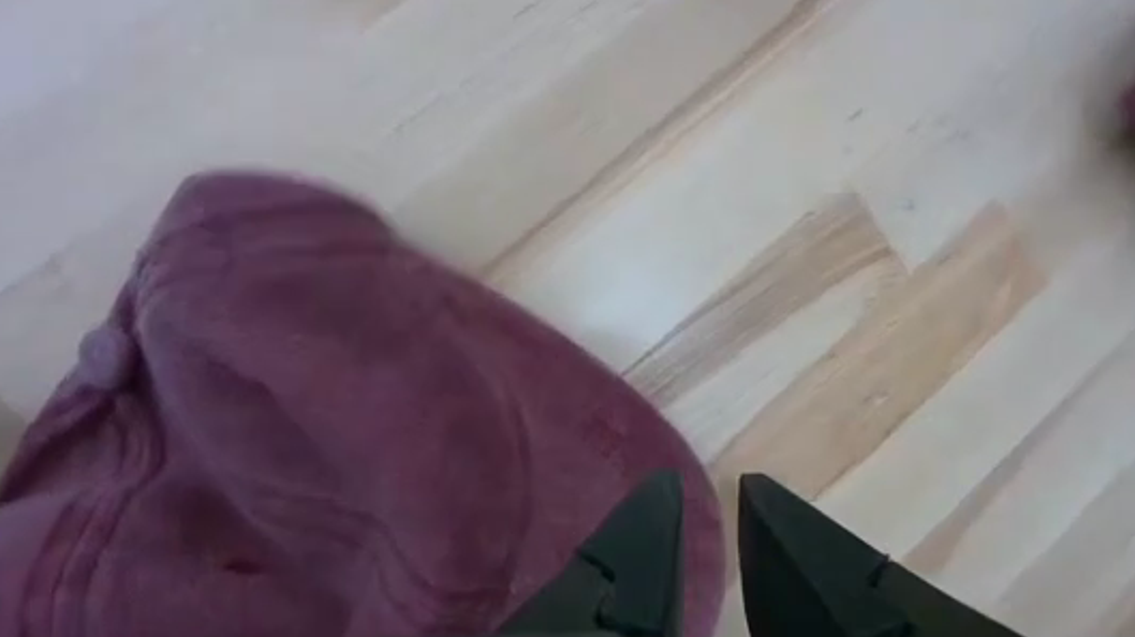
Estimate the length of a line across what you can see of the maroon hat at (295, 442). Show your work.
Actual span ≈ 18.0 cm
Opposite edges: (4, 482), (637, 397)
Span in pixels = √((637 - 4)² + (482 - 397)²) = 639 px
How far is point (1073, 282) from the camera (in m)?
0.29
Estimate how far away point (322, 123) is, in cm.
21.4
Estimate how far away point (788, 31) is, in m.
0.25
